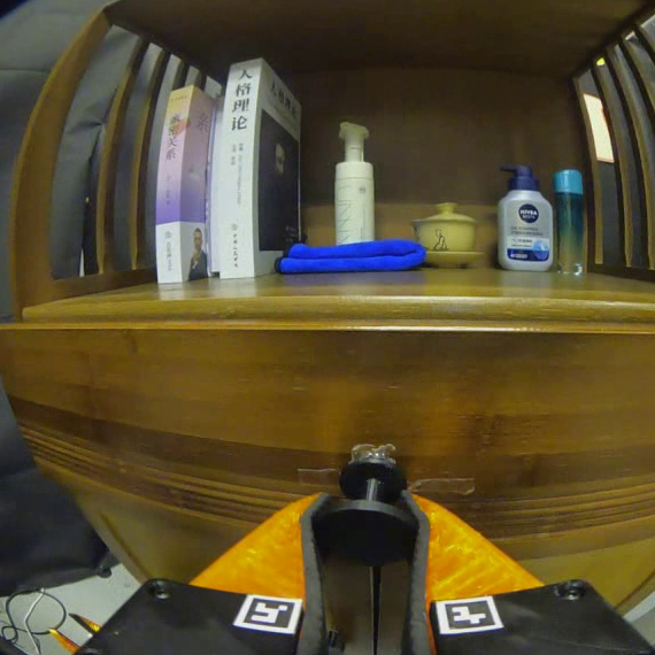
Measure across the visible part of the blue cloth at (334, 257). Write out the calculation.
Physical size ~ 13.4 cm
Edges: (280, 259), (424, 254)
Size in the image = sqrt((424 - 280)**2 + (259 - 254)**2) = 144 px
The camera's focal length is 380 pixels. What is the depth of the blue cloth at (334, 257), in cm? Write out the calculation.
Depth = focal length * physical size / size in the image = 380 * 13.4 / 144 = 35.4 cm
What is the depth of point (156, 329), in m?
0.17
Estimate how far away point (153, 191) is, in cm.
31.5
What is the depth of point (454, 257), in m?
0.39
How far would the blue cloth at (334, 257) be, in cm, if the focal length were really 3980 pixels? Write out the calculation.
Depth = focal length * physical size / size in the image = 3980 * 13.4 / 144 = 370.4 cm
